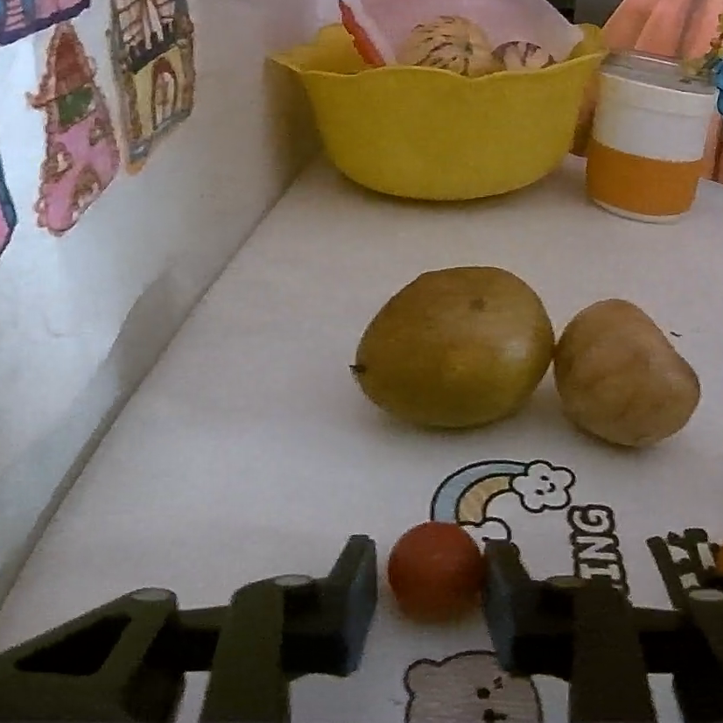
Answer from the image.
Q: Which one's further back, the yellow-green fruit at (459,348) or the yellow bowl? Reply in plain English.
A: I'd go with the yellow bowl.
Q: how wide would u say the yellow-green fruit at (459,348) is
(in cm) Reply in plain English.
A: Probably around 5.5 centimetres.
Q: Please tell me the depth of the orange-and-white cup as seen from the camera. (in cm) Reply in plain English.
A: The camera is 36.4 centimetres from the orange-and-white cup.
